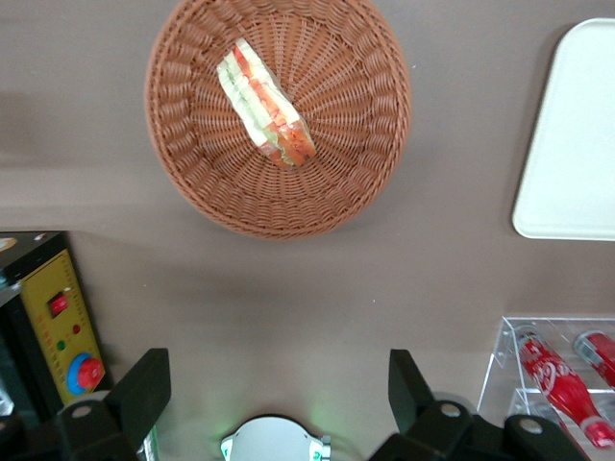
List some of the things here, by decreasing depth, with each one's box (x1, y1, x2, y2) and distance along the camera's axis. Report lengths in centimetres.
- clear acrylic bin: [478, 317, 615, 461]; 63.3 cm
- white tray: [512, 18, 615, 240]; 49.2 cm
- yellow black control box: [0, 232, 111, 422]; 48.0 cm
- red soda bottle: [516, 327, 615, 449]; 47.6 cm
- brown wicker basket: [145, 0, 411, 240]; 42.9 cm
- wrapped sandwich: [217, 38, 315, 169]; 35.4 cm

